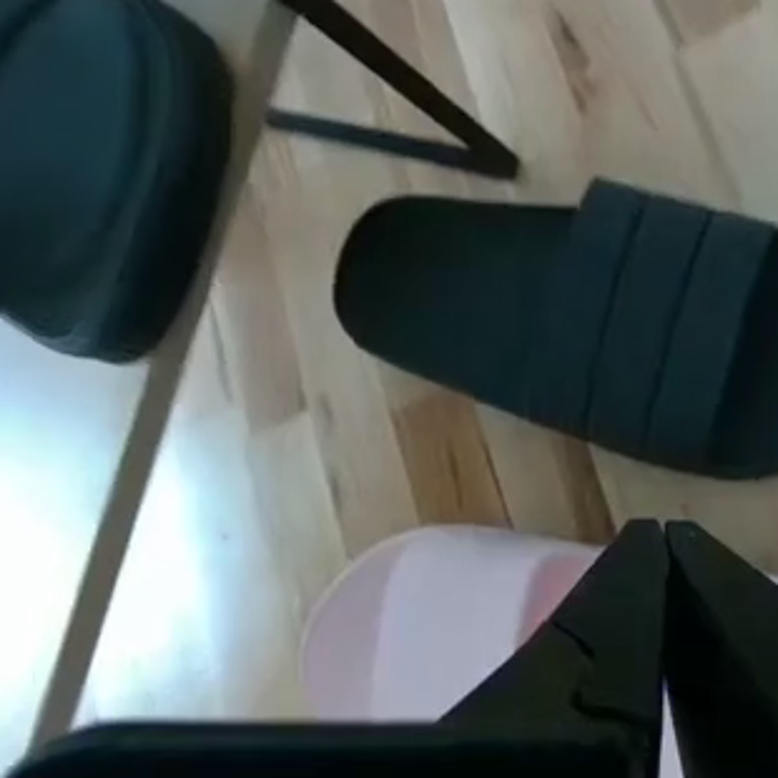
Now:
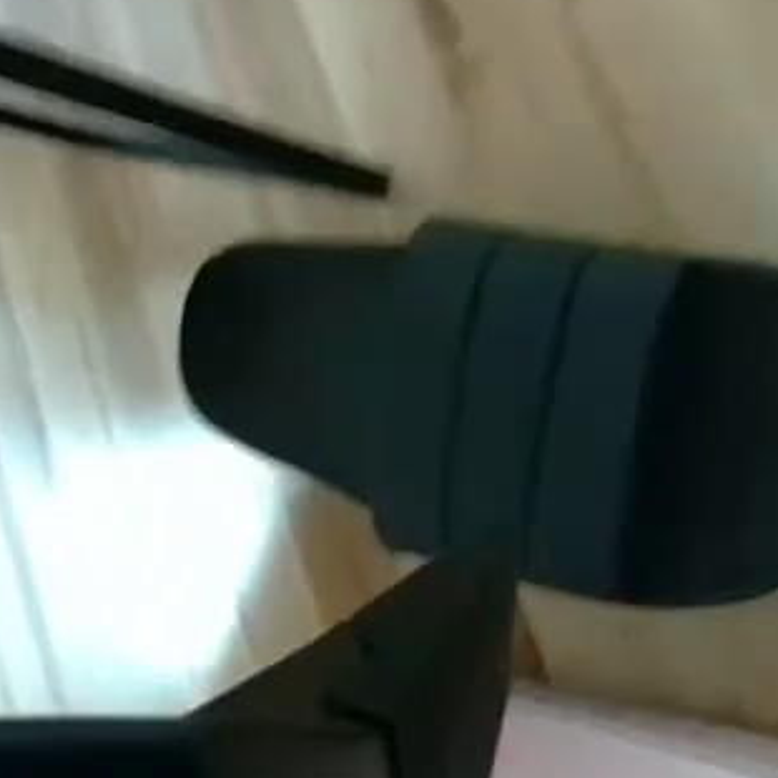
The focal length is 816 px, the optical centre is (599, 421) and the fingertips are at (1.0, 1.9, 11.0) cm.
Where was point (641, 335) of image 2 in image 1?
[748, 270]
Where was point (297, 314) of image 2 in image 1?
[445, 253]
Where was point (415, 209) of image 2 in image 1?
[539, 185]
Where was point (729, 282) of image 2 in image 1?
out of view
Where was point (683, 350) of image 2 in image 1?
[770, 285]
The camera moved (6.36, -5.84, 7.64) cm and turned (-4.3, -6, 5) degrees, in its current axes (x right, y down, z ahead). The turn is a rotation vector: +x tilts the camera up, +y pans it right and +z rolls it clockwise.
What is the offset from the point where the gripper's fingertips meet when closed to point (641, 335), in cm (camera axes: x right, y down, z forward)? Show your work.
Match in image 1: (748, 270)
Lens distortion: small
Corrected for the turn = (748, 270) rotated by (4.3, 6, -5) degrees = (825, 184)
Shift in x = 825 - 641 = 184 px
Pixels from centre = 825 - 599 = 226 px
Depth = (focal length * move right - pixels from centre * move ahead) / shift = (816 * 6.36 - 226 * 7.64) / 184 = (5189.76 - 1726.64) / 184 = 3463.12 / 184 = 18.8 cm
Right of the camera = (x - centre x) * depth / focal length = (641 - 599) * 18.8 / 816 = 1.0 cm
Down from the camera = (y - centre y) * depth / focal length = (335 - 421) * 18.8 / 816 = -2.0 cm
From the fingertips = (right, down, depth) - fingertips = (1.0, -2.0, 18.8) - (1.0, 1.9, 11.0) = (0.0, -3.9, 7.8) cm
Is that point where the fingertips would close? no
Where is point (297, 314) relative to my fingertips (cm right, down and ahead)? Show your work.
Match in image 1: (445, 253)
Lens distortion: small
Corrected for the turn = (445, 253) rotated by (4.3, 6, -5) degrees = (513, 202)
Shift in x = 513 - 297 = 216 px
Pixels from centre = 513 - 599 = -86 px
Depth = (focal length * move right - pixels from centre * move ahead) / shift = (816 * 6.36 - (-86) * 7.64) / 216 = (5189.76 - (-657.04)) / 216 = 5846.8 / 216 = 27.1 cm
Right of the camera = (x - centre x) * depth / focal length = (297 - 599) * 27.1 / 816 = -10.0 cm
Down from the camera = (y - centre y) * depth / focal length = (314 - 421) * 27.1 / 816 = -3.6 cm
From the fingertips = (right, down, depth) - fingertips = (-10.0, -3.6, 27.1) - (1.0, 1.9, 11.0) = (-11.0, -5.5, 16.1) cm
Is that point where the fingertips would close? no
